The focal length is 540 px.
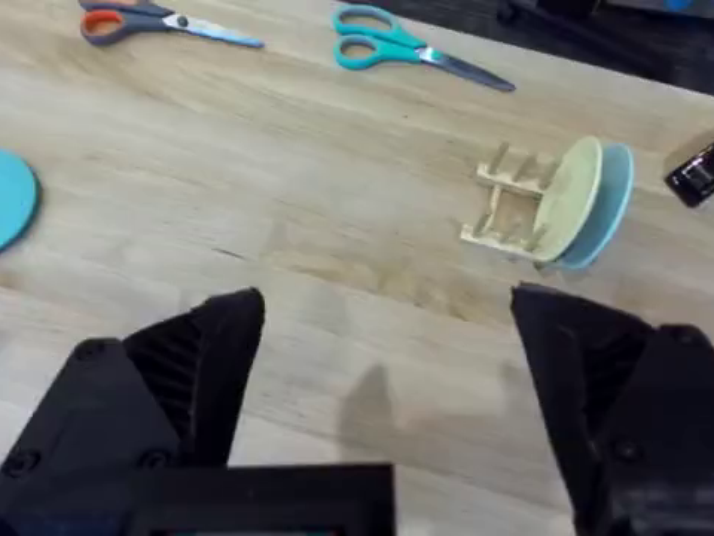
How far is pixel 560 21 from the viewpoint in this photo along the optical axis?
168.8 cm

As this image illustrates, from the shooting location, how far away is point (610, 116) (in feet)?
1.839

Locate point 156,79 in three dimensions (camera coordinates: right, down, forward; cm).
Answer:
(-21.1, -20.0, 58.4)

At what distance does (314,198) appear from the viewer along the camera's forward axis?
0.540m

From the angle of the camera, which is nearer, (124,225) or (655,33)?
(124,225)

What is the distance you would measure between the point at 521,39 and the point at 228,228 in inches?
61.39

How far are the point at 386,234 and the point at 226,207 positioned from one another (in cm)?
15.8

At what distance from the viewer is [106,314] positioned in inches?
20.13

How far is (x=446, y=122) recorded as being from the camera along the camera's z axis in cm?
56.2

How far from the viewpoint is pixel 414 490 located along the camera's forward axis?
460 mm

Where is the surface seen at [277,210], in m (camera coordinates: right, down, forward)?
(-0.077, -0.056, 0.537)

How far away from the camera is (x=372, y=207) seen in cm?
53.6

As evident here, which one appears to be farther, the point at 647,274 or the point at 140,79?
the point at 140,79

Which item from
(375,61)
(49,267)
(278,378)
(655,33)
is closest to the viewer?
(278,378)

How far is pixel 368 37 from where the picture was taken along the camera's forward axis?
0.582m

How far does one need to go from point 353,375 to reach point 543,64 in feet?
1.281

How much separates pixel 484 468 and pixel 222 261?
30.2 cm

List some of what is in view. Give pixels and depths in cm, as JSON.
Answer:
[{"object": "pale yellow plate", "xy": [570, 194], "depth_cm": 45.1}, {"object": "pale grey-blue plate", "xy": [616, 201], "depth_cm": 41.6}, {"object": "dish rack", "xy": [506, 209], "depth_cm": 53.2}]
